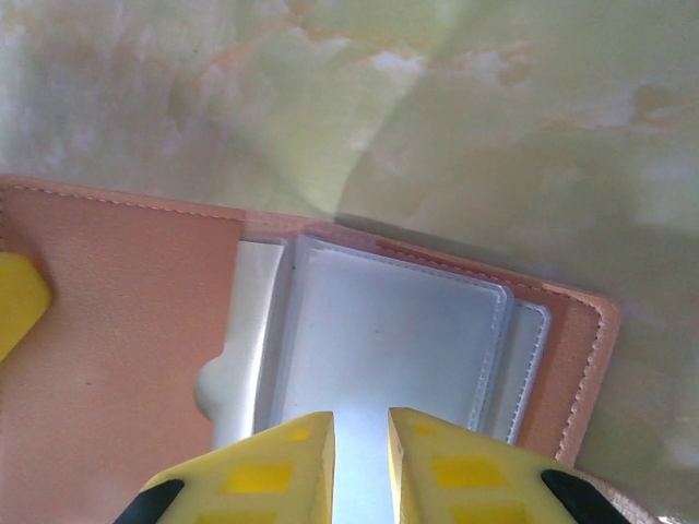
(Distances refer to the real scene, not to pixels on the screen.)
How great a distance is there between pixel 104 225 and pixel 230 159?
0.050m

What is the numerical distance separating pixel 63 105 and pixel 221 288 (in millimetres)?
143

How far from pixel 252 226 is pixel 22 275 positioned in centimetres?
5.5

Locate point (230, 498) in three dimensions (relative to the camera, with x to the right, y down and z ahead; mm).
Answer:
(-17, 34, 60)

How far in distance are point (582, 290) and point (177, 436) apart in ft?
0.367

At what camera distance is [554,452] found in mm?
98

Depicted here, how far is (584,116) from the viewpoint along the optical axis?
0.301ft

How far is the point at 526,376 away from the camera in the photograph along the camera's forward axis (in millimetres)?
98

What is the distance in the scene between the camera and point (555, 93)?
0.309 ft

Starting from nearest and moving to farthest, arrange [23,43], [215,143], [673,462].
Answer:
[673,462] < [215,143] < [23,43]

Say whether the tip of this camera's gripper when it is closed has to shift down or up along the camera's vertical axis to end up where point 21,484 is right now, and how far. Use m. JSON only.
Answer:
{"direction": "down", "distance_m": 0.023}

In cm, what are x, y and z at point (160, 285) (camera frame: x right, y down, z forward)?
(-5.0, 0.6, 11.0)

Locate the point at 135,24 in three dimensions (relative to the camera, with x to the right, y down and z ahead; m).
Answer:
(-0.083, -0.091, 0.161)

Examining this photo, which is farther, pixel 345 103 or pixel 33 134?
pixel 33 134

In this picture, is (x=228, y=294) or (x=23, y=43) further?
(x=23, y=43)

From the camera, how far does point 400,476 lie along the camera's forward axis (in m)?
0.075

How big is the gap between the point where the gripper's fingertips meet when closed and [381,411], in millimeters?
18

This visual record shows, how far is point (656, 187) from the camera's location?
0.284ft

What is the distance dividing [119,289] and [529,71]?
112 mm

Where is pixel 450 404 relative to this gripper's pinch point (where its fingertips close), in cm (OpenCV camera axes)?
(2.2, -0.1, 1.2)

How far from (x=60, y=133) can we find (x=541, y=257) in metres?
0.209

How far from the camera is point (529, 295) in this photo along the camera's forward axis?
0.323 feet

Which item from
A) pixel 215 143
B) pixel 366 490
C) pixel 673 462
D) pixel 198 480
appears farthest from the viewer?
pixel 215 143

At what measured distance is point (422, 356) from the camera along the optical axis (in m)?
0.106

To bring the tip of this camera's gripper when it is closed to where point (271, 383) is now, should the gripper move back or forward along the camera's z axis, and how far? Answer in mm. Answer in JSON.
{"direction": "forward", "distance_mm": 28}

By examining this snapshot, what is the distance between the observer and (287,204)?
0.436ft

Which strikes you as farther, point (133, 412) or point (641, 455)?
point (133, 412)
